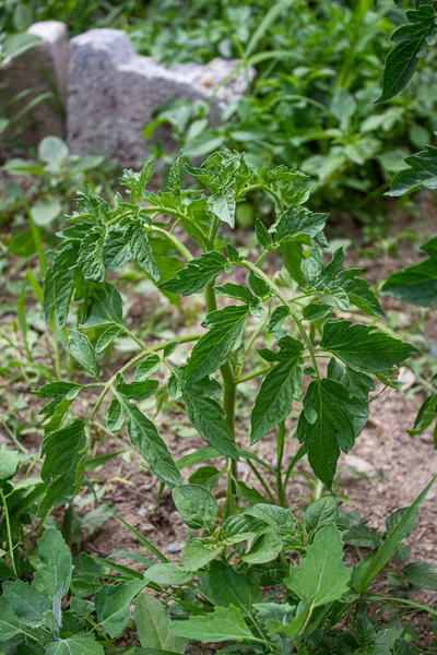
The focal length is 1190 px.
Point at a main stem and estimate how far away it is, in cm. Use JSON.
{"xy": [227, 405], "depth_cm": 122.3}
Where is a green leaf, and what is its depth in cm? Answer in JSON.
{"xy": [329, 425], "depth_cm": 108.7}
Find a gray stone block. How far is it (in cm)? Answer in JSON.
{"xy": [131, 93], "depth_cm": 197.1}
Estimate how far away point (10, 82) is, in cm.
208.0
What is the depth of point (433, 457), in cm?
142.7
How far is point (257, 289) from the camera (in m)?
1.091
